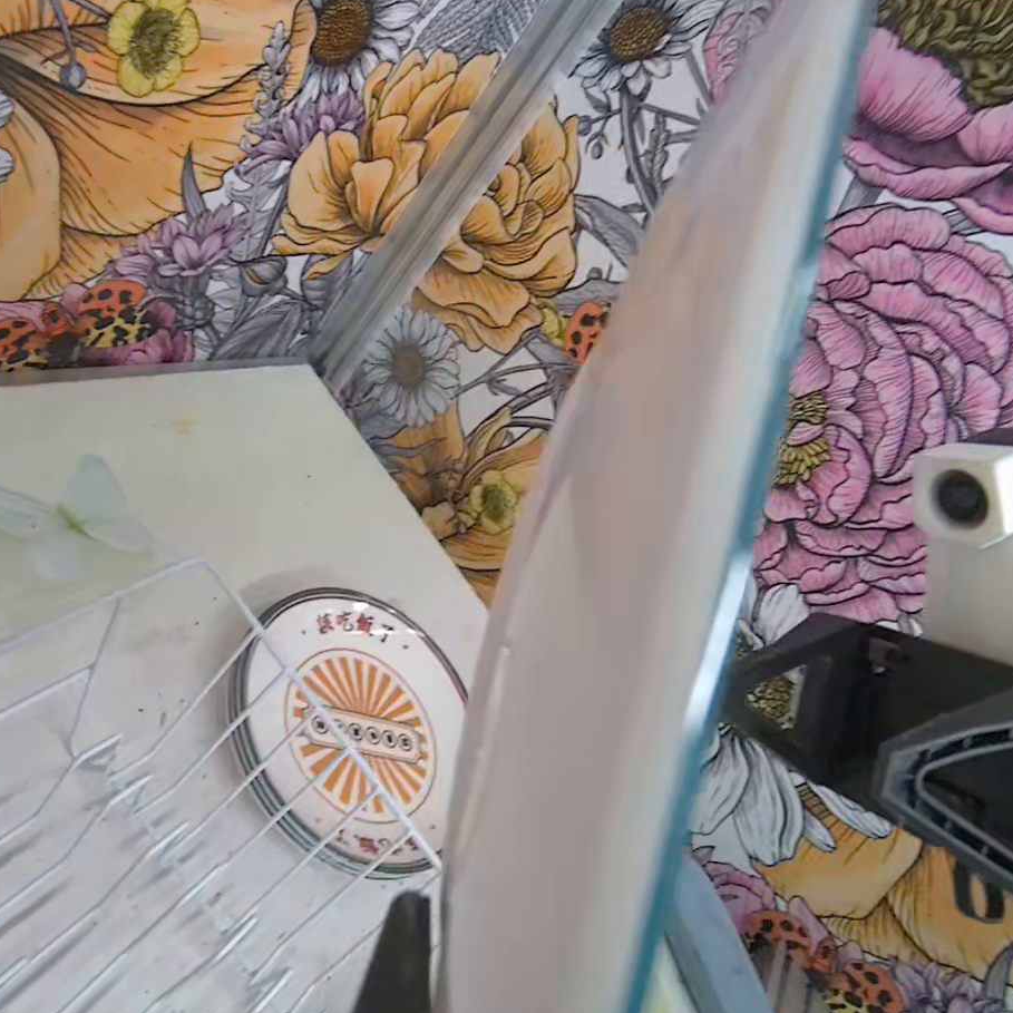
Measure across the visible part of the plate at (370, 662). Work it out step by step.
Physical span ~ 18.7 cm
Edge pixels: (320, 856), (365, 595)
Span in the image = sqrt((365 - 320)**2 + (856 - 595)**2) = 265 px
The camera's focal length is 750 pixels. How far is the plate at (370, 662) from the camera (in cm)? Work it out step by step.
Depth = focal length * physical span / span in the image = 750 * 18.7 / 265 = 52.9 cm
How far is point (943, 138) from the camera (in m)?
0.550
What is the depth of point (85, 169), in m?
0.481
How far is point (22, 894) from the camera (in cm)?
36.4
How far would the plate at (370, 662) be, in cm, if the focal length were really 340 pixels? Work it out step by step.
Depth = focal length * physical span / span in the image = 340 * 18.7 / 265 = 24.0 cm
